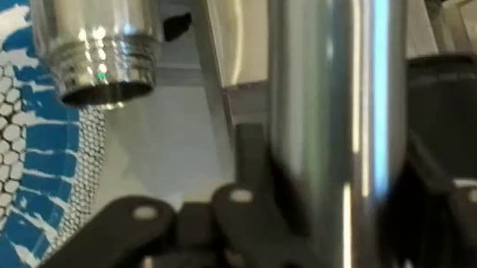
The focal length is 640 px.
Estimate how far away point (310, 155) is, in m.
0.136
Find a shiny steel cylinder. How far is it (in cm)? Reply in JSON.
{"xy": [336, 21], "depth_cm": 13.4}
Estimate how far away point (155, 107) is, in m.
0.704
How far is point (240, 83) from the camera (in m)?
0.441
